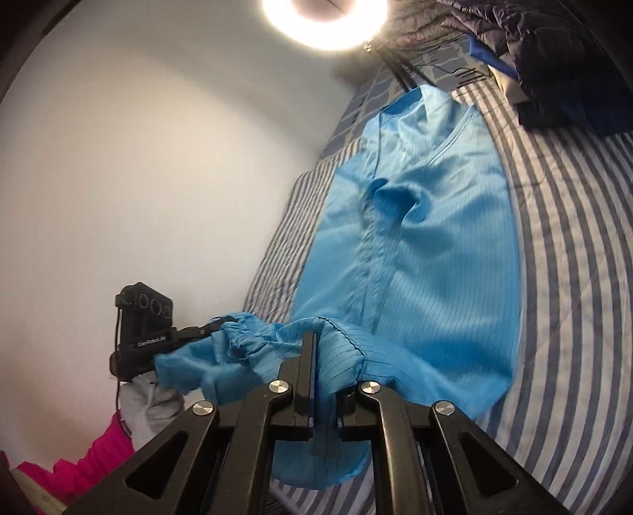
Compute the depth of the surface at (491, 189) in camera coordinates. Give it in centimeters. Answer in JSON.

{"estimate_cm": 20.6}

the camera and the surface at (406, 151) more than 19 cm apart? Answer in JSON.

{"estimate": true}

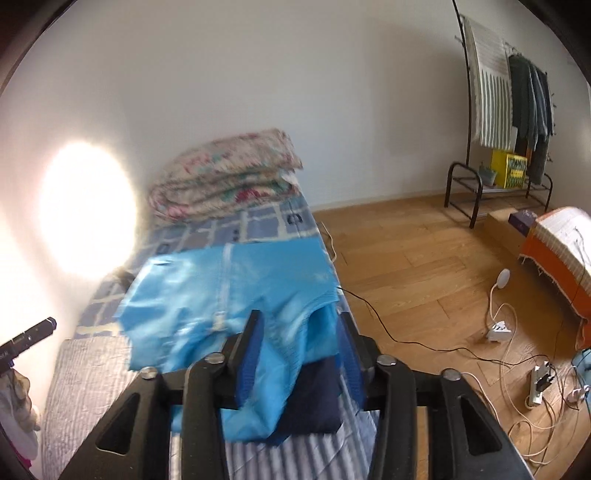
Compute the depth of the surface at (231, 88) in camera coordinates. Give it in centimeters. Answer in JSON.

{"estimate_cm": 108.1}

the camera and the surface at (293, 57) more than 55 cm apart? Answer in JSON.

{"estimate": true}

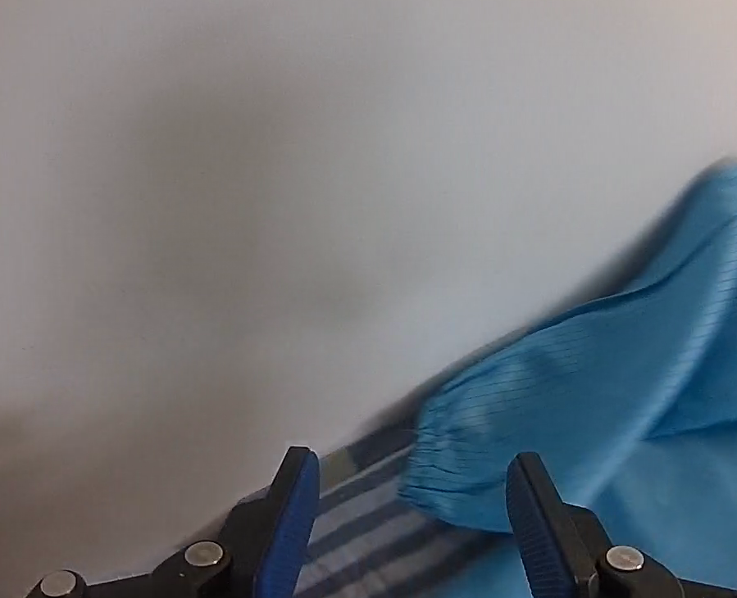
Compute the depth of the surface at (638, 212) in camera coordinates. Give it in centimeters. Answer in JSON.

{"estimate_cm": 30.7}

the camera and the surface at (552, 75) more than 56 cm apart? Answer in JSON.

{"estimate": false}

